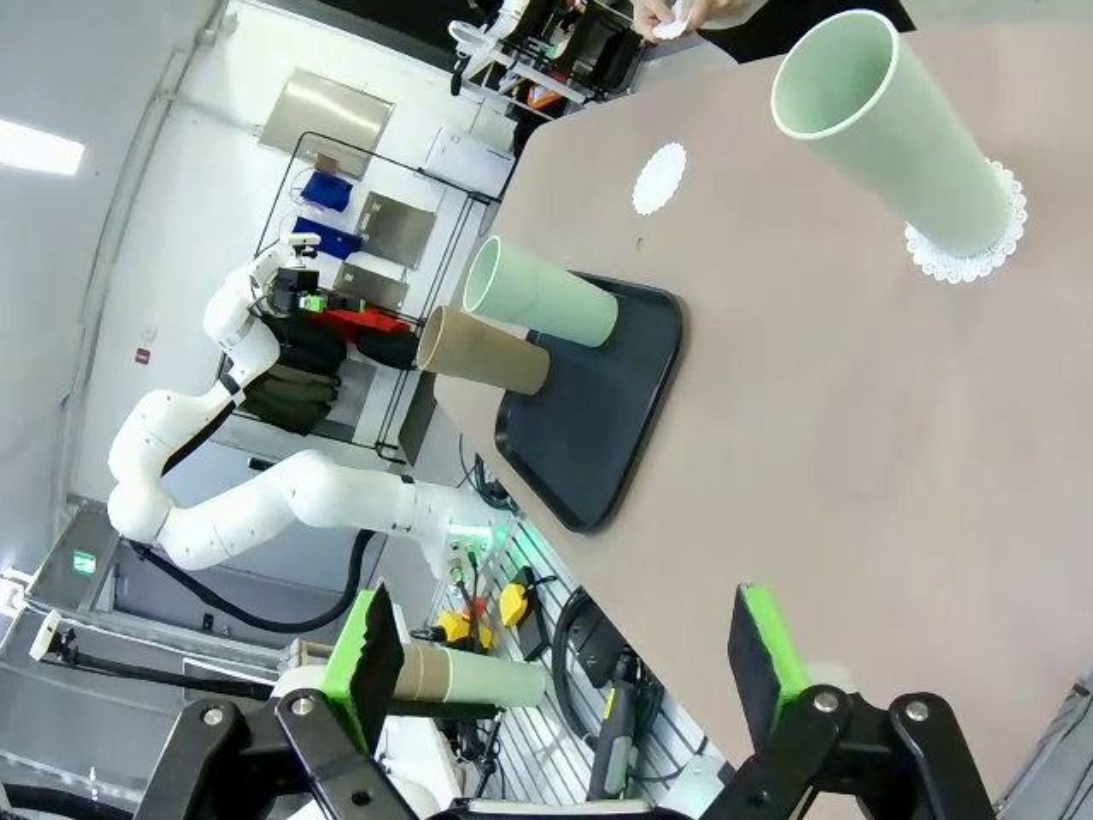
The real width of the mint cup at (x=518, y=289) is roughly 0.07 metres.
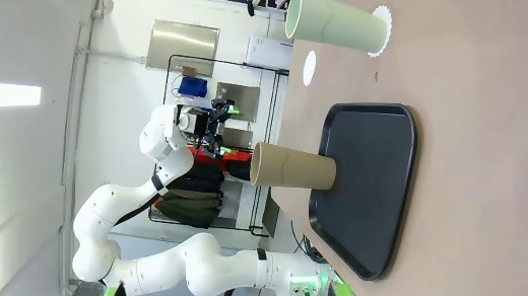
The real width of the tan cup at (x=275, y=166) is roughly 0.07 metres.
